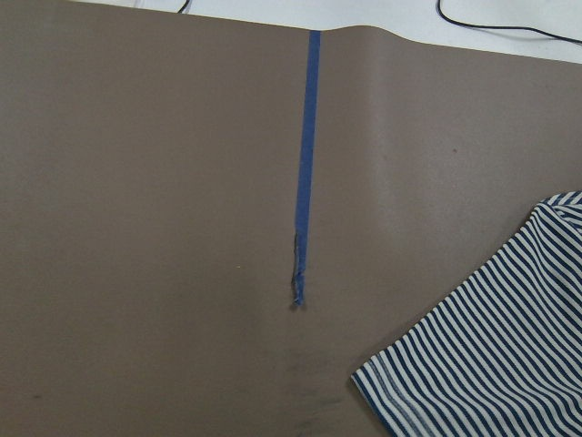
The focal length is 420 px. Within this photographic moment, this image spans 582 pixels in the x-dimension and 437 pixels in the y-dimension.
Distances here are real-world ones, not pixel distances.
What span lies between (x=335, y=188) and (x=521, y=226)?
0.478 feet

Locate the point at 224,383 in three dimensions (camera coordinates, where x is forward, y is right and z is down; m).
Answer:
(0.258, -0.041, 0.099)

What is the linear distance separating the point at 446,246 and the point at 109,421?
0.25 metres

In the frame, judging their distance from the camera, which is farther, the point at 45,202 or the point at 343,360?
the point at 45,202

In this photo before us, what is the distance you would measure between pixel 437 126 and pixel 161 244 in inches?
9.50

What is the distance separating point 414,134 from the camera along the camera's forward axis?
0.35 meters

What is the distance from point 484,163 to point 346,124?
4.58 inches

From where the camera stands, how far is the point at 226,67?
1.190ft

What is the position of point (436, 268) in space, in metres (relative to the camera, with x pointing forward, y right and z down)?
(0.302, 0.103, 0.034)

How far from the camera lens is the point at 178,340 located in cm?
26.7

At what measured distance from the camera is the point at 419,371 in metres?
0.27

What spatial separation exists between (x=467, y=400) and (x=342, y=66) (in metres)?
0.28

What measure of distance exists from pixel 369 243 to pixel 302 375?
0.337 ft

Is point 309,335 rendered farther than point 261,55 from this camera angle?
No

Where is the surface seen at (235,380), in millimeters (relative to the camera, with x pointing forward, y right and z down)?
(260, -35, 98)

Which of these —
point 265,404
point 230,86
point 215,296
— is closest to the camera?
point 265,404

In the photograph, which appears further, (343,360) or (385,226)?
(385,226)

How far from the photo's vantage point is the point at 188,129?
1.094 feet

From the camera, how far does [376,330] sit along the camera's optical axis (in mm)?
279

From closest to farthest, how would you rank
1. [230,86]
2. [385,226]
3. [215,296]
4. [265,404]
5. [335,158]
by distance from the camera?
[265,404] < [215,296] < [385,226] < [335,158] < [230,86]

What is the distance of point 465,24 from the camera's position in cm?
56.4

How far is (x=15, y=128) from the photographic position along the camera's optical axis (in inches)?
12.65

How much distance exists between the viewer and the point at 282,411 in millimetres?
254
